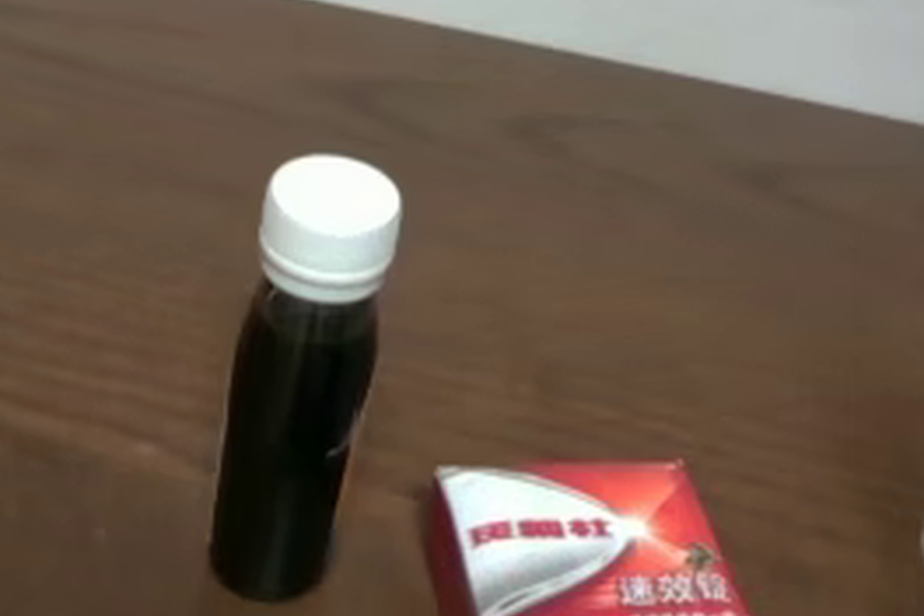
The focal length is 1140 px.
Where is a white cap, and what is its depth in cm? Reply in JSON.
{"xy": [337, 201], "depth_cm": 23.9}
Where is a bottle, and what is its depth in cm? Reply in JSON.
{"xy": [306, 362], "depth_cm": 25.0}
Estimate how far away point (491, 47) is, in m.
0.59
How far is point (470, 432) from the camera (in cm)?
36.0
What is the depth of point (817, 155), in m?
0.57
